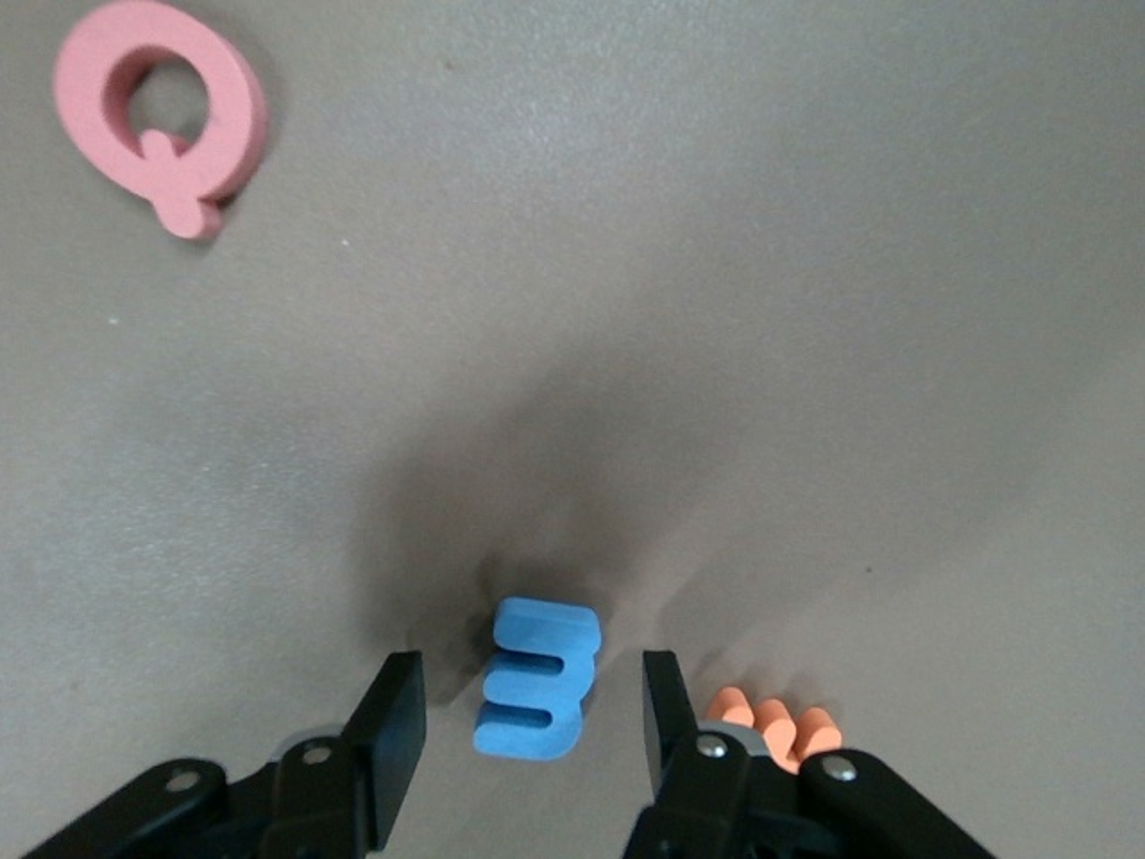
Planning a pinch grasp: is the blue letter narrower than the 0.01 m finger gap? True or false?

False

How far away from the viewer does the blue letter sit, in meters?

0.15 m

